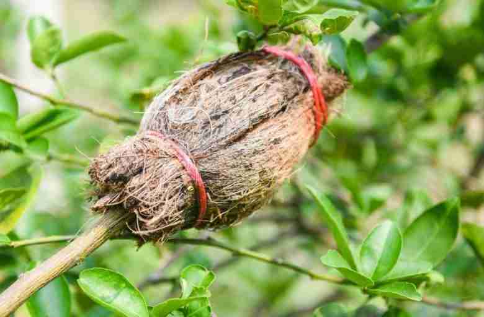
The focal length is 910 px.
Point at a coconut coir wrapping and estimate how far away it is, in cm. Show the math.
Position in the image: (219, 142)
Endpoints: (94, 210), (329, 67)
Size in pixels = √((329 - 94)² + (210 - 67)²) = 275 px
Physical size ≈ 12.5 cm
Distance = focal length · physical size / size in pixels = 910 · 12.5 / 275 = 41.4 cm
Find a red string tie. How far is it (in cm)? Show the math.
Position in the image: (313, 83)
Endpoints: (275, 46), (325, 123)
Size in pixels = √((325 - 275)² + (123 - 46)²) = 92 px
Physical size ≈ 4.4 cm
Distance = focal length · physical size / size in pixels = 910 · 4.4 / 92 = 43.5 cm
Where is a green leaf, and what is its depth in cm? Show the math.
Position in the image: (335, 226)
Endpoints: (309, 187), (355, 269)
Size in pixels = √((355 - 309)² + (269 - 187)²) = 94 px
Physical size ≈ 4.4 cm
Distance = focal length · physical size / size in pixels = 910 · 4.4 / 94 = 42.6 cm
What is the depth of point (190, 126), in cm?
40.8
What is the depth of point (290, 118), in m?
0.426
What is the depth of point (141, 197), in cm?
39.3
